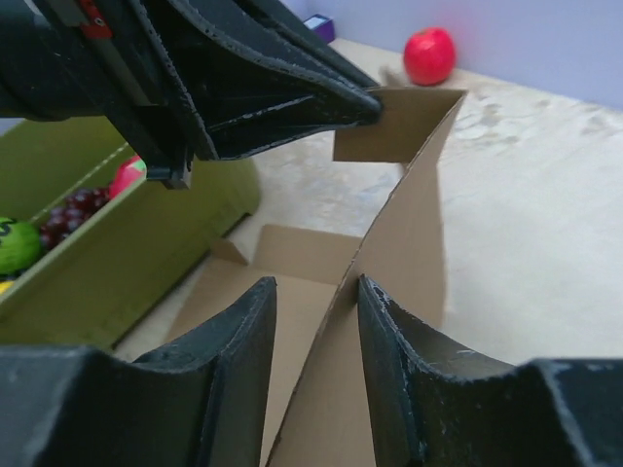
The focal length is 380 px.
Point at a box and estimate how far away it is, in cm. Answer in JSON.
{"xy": [90, 289], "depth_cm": 37.7}
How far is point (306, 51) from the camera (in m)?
0.154
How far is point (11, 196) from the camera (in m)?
0.506
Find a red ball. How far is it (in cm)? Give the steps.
Location: (429, 57)
Opposite edges: (403, 56), (456, 56)
Size in the image = 456 - 403 = 53 px
Real size ~ 7.5 cm
Distance from the camera = focal length * real size / size in the image = 380 * 7.5 / 53 = 53.8 cm
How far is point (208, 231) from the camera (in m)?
0.468
